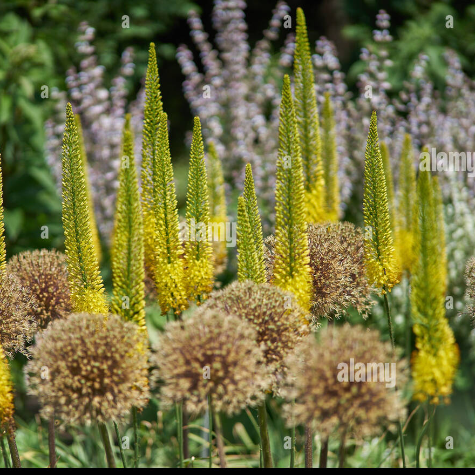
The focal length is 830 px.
**How much distance separates the camera from the green stem at pixel (392, 345) in cm?**
95.0 cm

